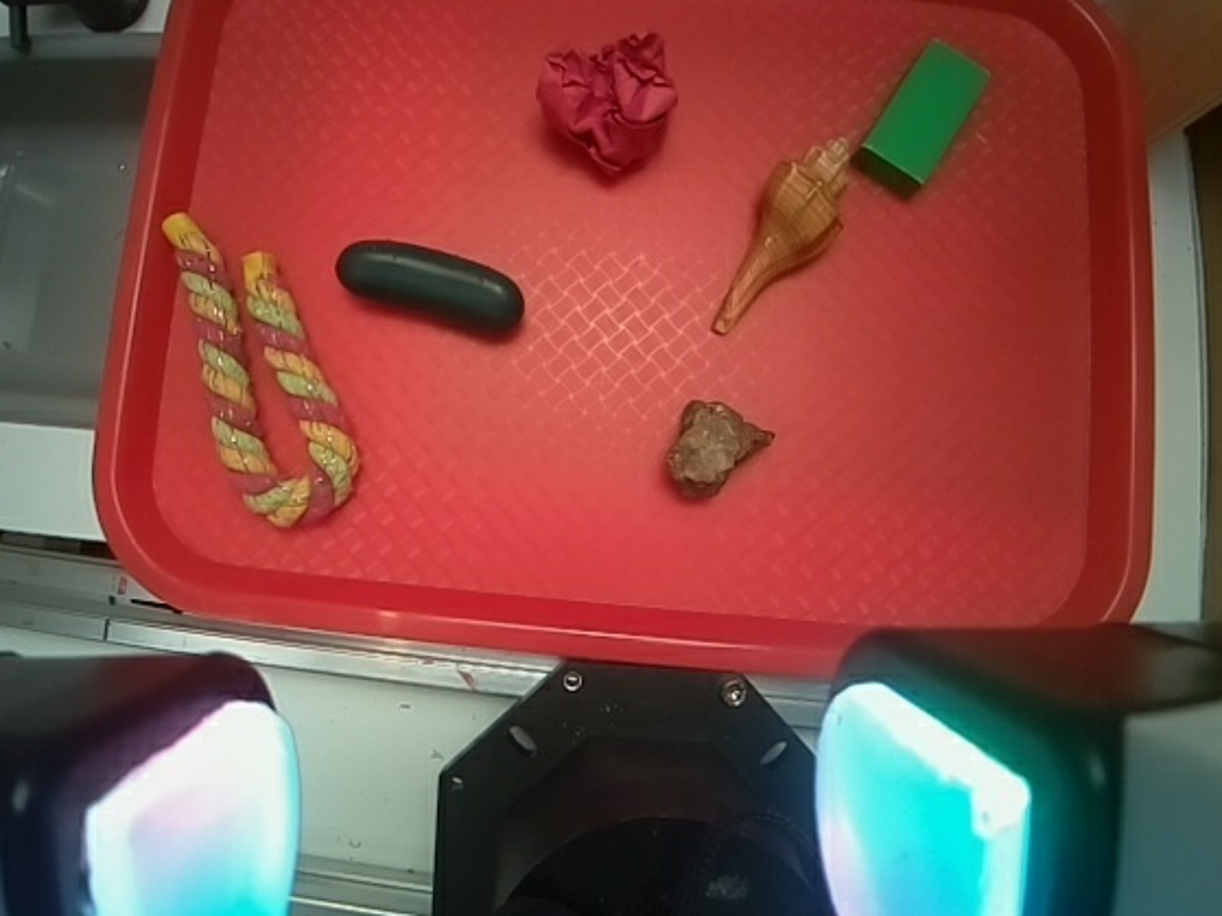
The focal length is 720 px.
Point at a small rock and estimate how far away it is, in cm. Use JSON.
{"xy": [713, 449], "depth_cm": 24.8}
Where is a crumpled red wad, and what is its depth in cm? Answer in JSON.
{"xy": [611, 101], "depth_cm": 26.0}
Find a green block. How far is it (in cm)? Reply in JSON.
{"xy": [921, 114], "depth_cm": 27.5}
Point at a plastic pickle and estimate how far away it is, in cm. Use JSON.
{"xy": [431, 287], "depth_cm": 26.6}
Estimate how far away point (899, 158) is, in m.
0.274
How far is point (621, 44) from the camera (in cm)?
25.3
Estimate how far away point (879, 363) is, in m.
0.277
